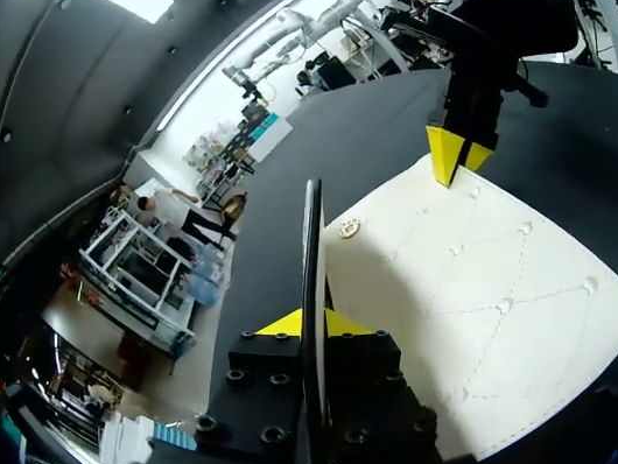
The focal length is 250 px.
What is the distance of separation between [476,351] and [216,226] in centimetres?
476.6

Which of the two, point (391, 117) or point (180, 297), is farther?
point (180, 297)

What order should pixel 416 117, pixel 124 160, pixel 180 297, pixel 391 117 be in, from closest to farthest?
1. pixel 416 117
2. pixel 391 117
3. pixel 180 297
4. pixel 124 160

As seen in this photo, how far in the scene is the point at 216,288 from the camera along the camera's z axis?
320.0 cm

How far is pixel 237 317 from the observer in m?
0.392

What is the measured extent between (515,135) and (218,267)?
3.806 meters

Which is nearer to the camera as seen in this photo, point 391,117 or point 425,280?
point 425,280

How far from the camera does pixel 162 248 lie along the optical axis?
3.726 metres

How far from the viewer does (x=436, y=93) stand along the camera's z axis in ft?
1.171

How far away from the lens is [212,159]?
547.8 centimetres

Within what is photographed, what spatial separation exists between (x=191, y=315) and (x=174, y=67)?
5242 mm

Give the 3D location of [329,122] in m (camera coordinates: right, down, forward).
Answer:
(0.071, -0.383, 0.808)

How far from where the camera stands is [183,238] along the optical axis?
13.501 feet

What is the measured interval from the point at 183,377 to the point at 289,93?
5814mm

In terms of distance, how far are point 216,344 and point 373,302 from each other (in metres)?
0.346

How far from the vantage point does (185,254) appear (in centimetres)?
408.7

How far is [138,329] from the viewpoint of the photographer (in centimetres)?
253.8

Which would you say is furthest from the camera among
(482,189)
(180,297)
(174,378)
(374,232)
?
(180,297)

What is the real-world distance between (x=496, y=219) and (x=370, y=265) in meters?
0.093

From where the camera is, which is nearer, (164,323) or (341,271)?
(341,271)

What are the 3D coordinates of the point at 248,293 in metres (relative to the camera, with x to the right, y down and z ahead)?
(-0.105, 0.108, 0.417)

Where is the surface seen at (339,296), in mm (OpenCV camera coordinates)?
(23, 48, 180)

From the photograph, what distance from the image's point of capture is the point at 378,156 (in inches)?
14.80
